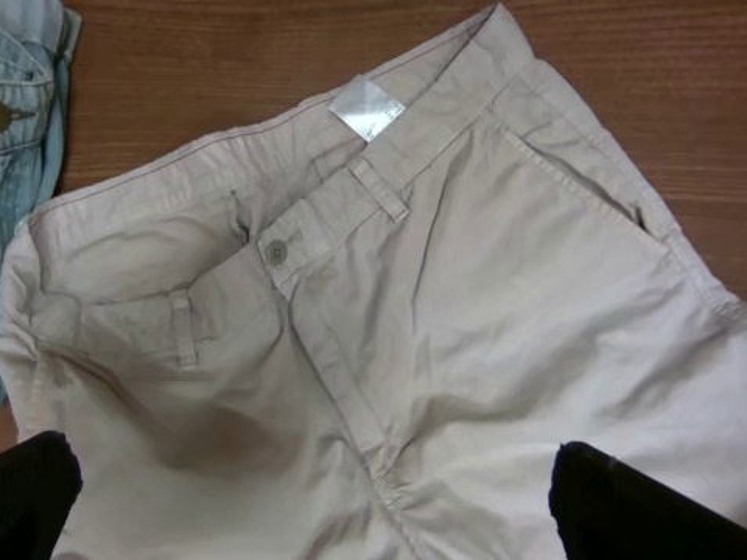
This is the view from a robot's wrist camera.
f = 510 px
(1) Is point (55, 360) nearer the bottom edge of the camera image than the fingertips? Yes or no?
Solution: No
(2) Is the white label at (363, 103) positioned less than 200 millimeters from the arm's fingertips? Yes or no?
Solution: No
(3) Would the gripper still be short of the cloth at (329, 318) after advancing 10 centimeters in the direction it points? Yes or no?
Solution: Yes
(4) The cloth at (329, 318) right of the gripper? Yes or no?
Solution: Yes
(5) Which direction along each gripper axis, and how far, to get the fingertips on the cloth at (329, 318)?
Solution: Right 10 millimeters / down 111 millimeters / forward 243 millimeters
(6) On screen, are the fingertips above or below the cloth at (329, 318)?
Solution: Below
